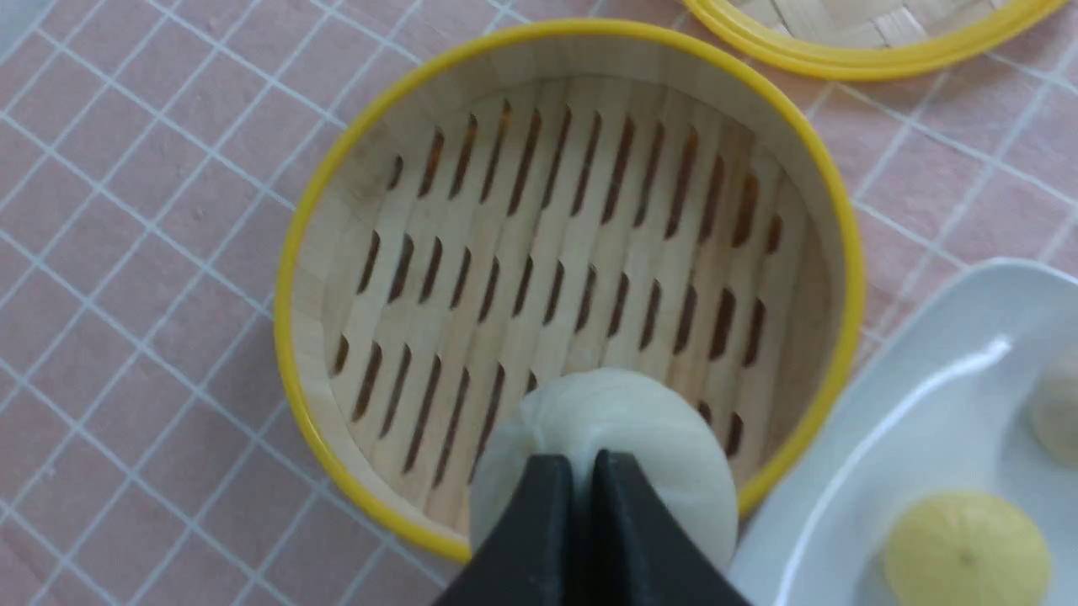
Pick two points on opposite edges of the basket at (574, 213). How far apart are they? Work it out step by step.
True size ~ 22.0 cm
Edges: (276, 329), (855, 231)
Apparent size = sqrt((855 - 276)**2 + (329 - 231)**2) = 587 px
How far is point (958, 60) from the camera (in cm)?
33.7
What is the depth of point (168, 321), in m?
0.368
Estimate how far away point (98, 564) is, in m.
0.345
